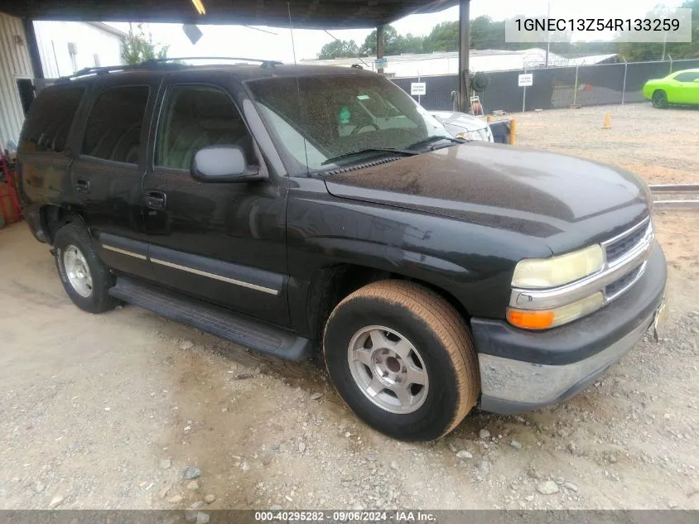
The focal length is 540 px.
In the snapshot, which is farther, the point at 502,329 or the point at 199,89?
the point at 199,89

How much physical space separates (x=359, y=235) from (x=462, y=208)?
514mm

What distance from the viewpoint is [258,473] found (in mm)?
2707

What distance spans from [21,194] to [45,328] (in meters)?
1.39

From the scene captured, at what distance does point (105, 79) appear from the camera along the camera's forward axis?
415 cm

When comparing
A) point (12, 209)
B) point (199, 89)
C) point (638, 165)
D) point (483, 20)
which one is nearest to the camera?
point (199, 89)

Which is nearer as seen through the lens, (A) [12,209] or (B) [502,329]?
(B) [502,329]

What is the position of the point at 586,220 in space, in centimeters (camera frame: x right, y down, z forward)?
(107, -19, 243)

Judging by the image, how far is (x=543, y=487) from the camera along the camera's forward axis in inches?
98.5

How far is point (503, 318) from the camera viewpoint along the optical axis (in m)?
2.36

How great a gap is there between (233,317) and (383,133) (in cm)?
156

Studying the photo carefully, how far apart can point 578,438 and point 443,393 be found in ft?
2.87

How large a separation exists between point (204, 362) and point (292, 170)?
1.67 metres

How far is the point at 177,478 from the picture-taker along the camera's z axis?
270 centimetres

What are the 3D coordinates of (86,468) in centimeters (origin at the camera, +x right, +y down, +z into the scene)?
(-137, 108, 279)

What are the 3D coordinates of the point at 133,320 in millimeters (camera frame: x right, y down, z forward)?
(-1851, 504, 4596)

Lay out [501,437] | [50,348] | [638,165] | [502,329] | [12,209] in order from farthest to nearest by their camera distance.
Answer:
1. [638,165]
2. [12,209]
3. [50,348]
4. [501,437]
5. [502,329]

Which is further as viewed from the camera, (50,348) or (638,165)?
(638,165)

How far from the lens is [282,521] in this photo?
7.95ft

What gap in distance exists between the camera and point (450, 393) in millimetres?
2502

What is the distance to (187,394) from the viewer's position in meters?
3.44

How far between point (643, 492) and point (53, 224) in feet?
16.3

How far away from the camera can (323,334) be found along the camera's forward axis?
3096 millimetres
